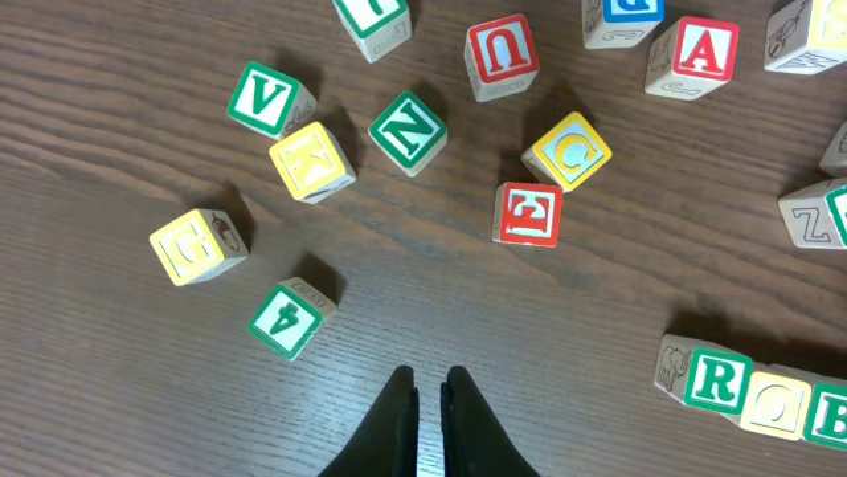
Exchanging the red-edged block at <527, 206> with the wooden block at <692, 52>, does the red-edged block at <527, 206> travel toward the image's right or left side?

right

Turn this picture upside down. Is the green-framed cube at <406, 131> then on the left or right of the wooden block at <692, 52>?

right

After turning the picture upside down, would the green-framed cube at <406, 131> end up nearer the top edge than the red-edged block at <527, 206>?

no

